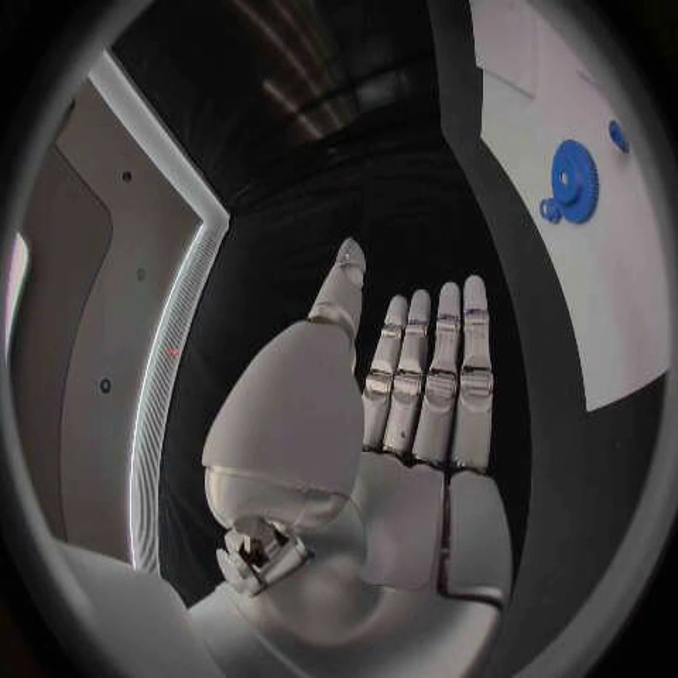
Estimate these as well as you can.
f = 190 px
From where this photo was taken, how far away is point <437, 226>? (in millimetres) 689 millimetres
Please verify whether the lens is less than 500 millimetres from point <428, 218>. No
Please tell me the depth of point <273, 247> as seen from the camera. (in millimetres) 1027 millimetres
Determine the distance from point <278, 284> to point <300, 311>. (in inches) 8.2 inches
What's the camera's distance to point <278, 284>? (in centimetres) 91.5 centimetres
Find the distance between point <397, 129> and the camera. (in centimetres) 89.3 centimetres
